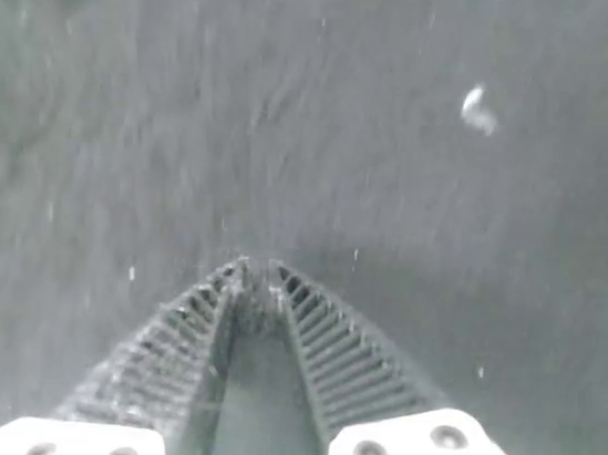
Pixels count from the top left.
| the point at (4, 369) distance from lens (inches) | 5.4 |
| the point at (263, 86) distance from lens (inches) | 5.9 |
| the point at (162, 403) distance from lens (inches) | 3.4 |
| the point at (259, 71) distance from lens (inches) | 5.9 |
